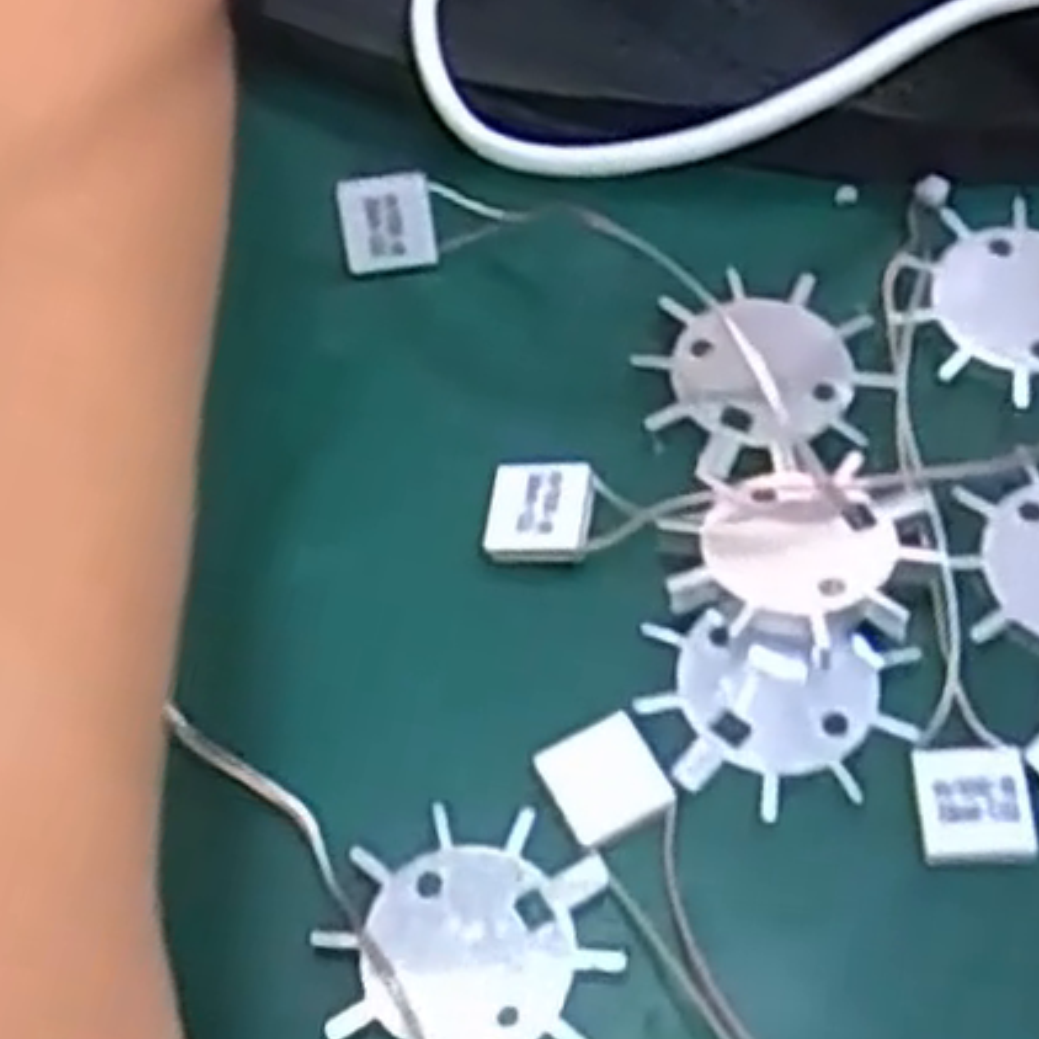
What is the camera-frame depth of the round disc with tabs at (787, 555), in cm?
26.0
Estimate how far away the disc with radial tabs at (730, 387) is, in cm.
28.0
